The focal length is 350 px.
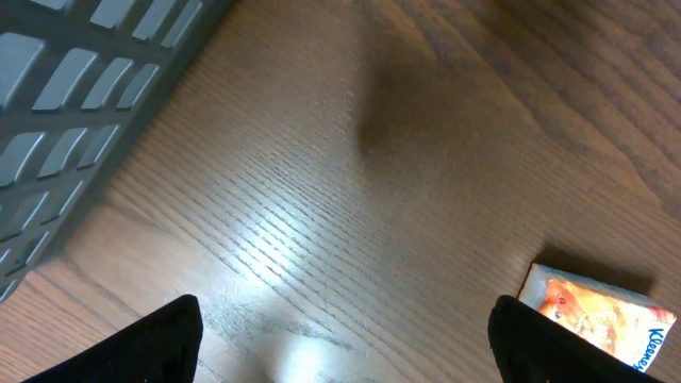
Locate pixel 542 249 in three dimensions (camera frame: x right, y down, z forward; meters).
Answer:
(0.125, 0.036, 0.216)

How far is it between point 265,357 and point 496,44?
25.0 cm

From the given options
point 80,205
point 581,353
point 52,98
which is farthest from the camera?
point 80,205

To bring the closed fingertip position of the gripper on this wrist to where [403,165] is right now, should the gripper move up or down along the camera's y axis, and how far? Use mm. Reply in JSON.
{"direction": "up", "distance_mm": 50}

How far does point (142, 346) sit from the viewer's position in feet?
0.231

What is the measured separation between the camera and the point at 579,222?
0.212m

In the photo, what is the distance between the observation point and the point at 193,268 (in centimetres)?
23.2

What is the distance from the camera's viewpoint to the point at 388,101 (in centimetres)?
20.5

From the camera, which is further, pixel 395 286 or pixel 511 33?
pixel 395 286

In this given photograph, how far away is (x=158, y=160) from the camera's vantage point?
0.220 meters

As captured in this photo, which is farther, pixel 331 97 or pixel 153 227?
pixel 153 227

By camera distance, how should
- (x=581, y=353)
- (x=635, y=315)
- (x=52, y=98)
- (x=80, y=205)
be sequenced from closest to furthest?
1. (x=581, y=353)
2. (x=52, y=98)
3. (x=635, y=315)
4. (x=80, y=205)

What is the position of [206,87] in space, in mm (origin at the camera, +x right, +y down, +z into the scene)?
(-83, -64, 210)

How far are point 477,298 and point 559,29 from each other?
6.60 inches

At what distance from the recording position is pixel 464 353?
0.759 ft

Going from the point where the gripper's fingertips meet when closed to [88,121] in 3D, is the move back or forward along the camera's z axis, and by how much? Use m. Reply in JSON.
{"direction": "forward", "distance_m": 0.049}

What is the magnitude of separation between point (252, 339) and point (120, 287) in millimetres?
99

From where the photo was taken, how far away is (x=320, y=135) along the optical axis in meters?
0.211

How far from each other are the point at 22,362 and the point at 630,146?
0.438 metres

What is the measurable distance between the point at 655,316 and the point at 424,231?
133 mm

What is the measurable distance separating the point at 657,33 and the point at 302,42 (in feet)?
0.651

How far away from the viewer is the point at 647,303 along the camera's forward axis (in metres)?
0.198

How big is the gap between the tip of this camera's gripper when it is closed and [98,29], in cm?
11.7

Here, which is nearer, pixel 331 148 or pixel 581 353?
pixel 581 353

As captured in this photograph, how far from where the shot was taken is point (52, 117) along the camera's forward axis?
0.122 metres

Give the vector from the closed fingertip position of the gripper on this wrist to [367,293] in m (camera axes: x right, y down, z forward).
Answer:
(0.017, 0.033, 0.132)

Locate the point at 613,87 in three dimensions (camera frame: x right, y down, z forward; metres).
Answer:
(0.156, -0.060, 0.197)
